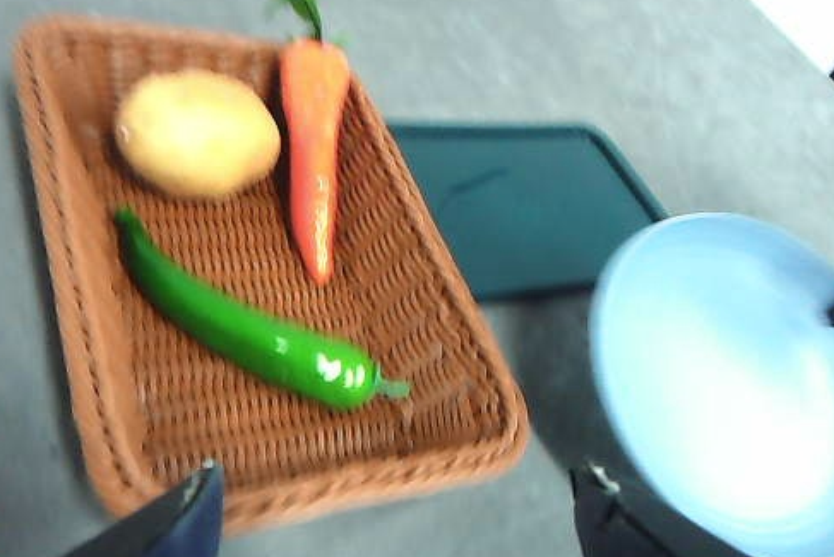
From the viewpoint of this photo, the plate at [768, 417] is 43.6 cm away.
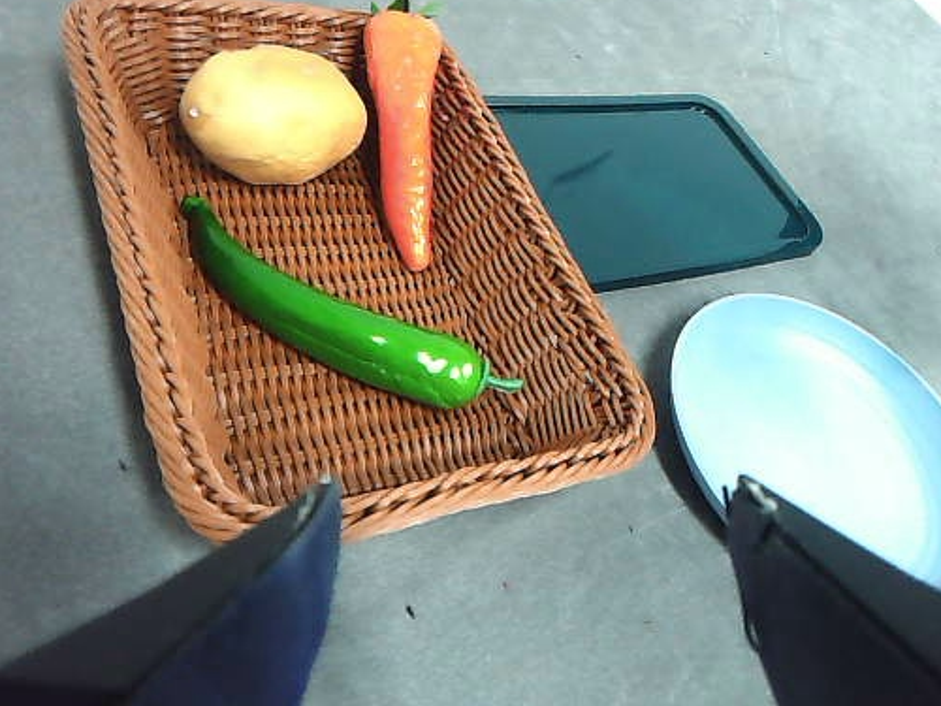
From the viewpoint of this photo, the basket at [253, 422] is 34.5 cm away.
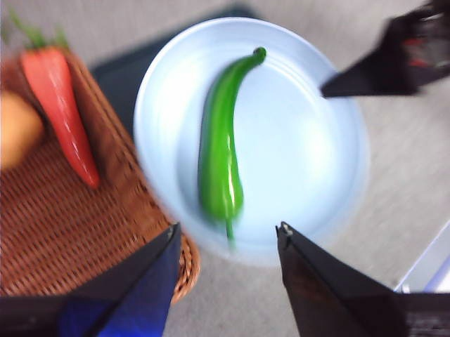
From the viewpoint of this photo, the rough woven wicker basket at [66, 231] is 32.4 cm away.
